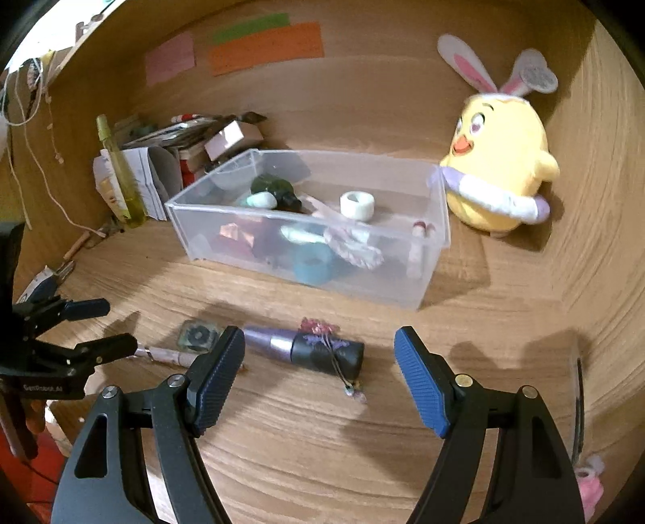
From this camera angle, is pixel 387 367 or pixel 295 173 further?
pixel 295 173

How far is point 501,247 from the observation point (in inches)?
9.60

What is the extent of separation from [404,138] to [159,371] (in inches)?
16.90

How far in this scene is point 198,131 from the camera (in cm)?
32.7

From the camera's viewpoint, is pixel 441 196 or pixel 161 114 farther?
pixel 161 114

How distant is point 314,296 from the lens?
217mm

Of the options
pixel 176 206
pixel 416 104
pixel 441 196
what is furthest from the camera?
pixel 416 104

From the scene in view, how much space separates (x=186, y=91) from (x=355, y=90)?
32.6 centimetres

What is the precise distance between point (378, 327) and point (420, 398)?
11.0 centimetres

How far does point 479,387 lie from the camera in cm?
6.4

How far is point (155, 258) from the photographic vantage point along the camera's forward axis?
0.281 m

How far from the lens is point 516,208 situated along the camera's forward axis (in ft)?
0.578

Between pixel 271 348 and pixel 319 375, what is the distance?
0.038 m

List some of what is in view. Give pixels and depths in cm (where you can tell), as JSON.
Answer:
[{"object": "grey pen", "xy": [165, 355], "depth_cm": 16.5}, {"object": "clear plastic bin", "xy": [226, 246]}, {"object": "tape roll", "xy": [357, 205], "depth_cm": 27.6}, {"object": "small green square packet", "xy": [196, 334], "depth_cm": 17.7}, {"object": "yellow plush chick", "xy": [498, 169], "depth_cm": 18.9}]

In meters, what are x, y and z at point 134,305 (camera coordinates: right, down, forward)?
(-0.206, 0.042, 0.221)

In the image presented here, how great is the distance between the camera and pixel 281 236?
0.192 metres

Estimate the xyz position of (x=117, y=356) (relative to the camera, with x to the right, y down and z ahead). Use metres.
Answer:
(-0.151, 0.066, 0.133)

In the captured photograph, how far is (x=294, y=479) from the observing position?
10.7 cm
